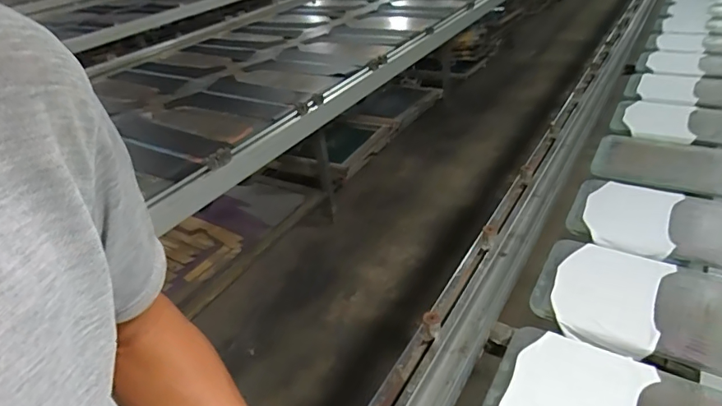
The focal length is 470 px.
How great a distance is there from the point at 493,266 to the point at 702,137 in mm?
668

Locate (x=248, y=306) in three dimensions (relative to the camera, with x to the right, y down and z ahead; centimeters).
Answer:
(-42.0, 39.0, 174.7)

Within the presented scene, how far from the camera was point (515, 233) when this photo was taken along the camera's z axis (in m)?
0.884

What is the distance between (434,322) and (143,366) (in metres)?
0.395

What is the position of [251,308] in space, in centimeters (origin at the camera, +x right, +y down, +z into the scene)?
(-41.1, 39.5, 174.5)

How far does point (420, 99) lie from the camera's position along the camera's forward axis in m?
2.590

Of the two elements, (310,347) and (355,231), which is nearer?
(310,347)

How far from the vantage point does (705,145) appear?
3.424 feet

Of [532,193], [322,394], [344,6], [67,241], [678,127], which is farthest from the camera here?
[344,6]

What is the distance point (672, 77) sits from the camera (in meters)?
1.387

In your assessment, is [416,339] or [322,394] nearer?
[416,339]

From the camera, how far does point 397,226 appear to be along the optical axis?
87.66 inches

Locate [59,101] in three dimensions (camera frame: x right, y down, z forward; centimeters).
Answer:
(-14.3, -4.8, 22.2)

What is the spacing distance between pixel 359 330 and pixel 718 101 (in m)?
1.261

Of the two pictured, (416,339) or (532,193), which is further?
(532,193)

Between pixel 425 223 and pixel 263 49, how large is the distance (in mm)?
1040

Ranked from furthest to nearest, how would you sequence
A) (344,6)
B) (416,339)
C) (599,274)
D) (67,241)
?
1. (344,6)
2. (599,274)
3. (416,339)
4. (67,241)

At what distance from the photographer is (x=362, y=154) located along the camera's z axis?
207.3 cm

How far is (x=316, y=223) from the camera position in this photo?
2145 mm

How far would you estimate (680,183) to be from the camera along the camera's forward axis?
3.013 ft

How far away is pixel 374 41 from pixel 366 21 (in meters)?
0.349

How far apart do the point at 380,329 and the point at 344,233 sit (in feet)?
1.787

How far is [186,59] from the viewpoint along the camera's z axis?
1.840 meters
